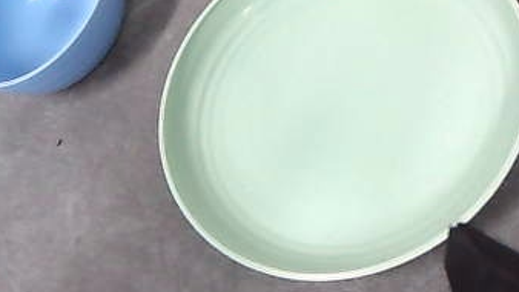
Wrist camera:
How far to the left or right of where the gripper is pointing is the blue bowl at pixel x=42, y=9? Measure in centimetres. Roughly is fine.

The arm's lateral step to align the jaws with the blue bowl is 11 cm to the left.

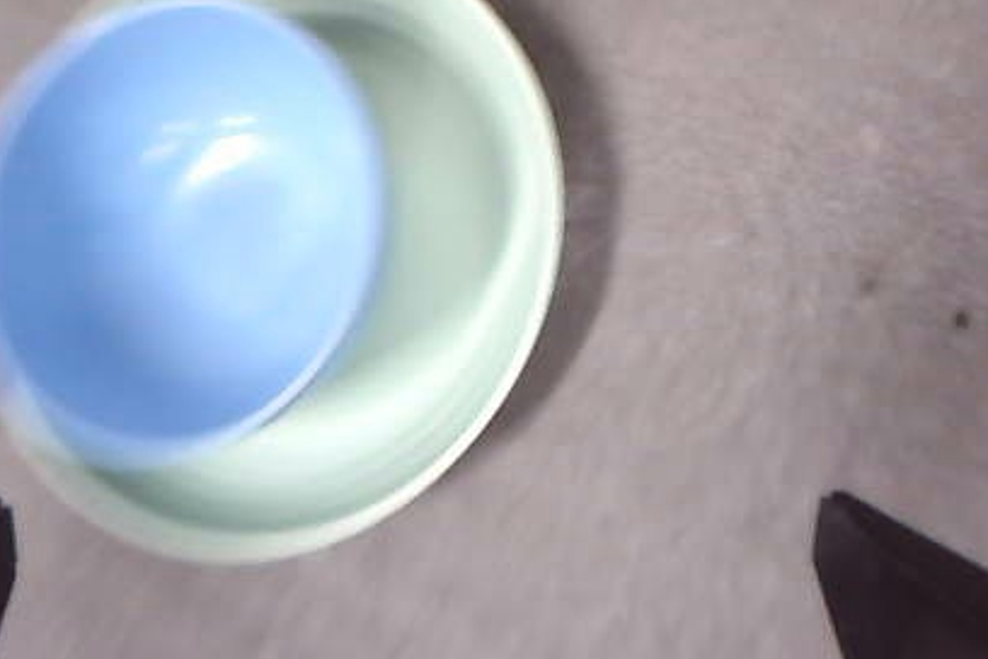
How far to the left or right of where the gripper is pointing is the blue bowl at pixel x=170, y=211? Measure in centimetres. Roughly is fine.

The arm's lateral step to align the jaws with the blue bowl is 8 cm to the left.

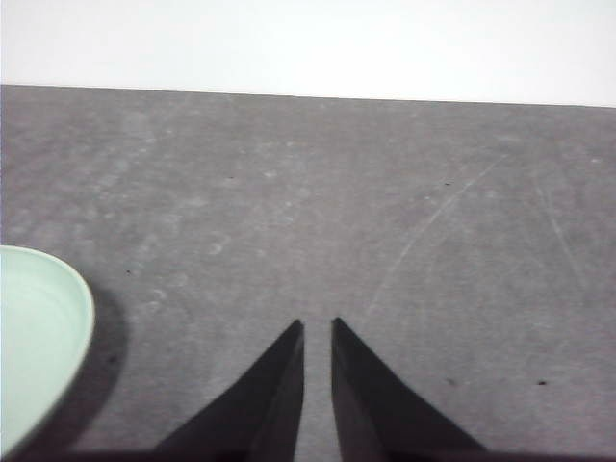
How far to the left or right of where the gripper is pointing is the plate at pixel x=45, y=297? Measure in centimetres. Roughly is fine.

The arm's lateral step to align the jaws with the plate is 17 cm to the left.

